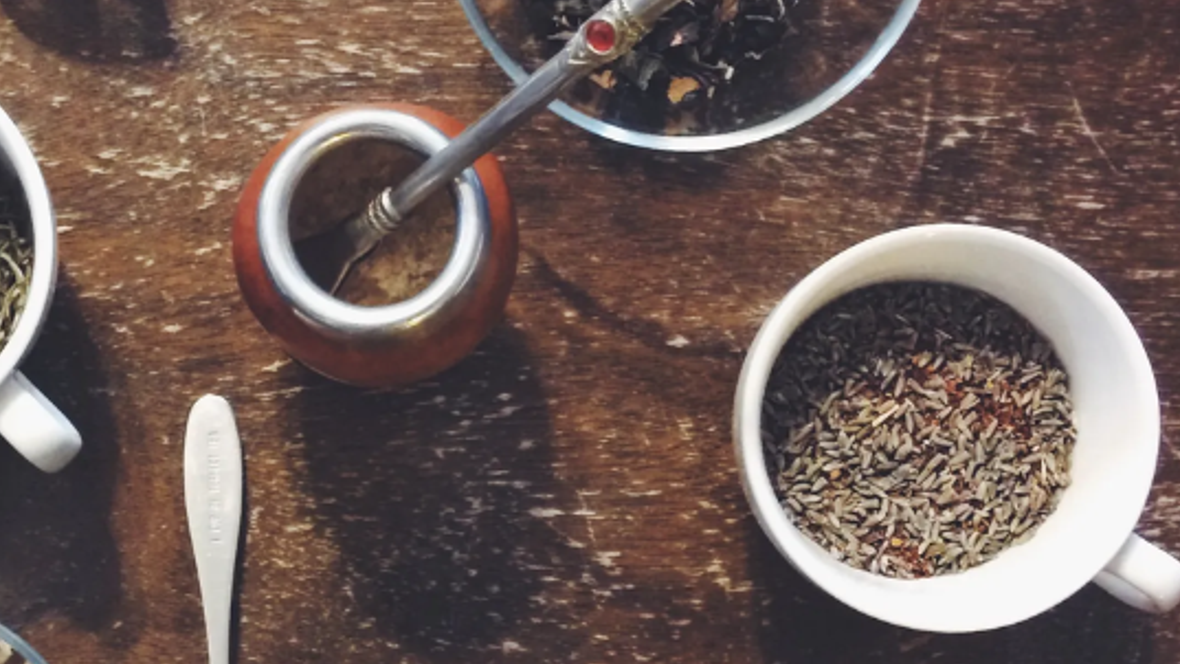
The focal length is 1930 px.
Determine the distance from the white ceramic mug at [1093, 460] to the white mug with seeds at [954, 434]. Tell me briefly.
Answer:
Just about 1.4 inches.
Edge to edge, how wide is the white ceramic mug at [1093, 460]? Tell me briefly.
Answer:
Maybe 4.0 inches.
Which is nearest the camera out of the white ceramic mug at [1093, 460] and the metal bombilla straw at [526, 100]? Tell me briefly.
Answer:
That would be the metal bombilla straw.
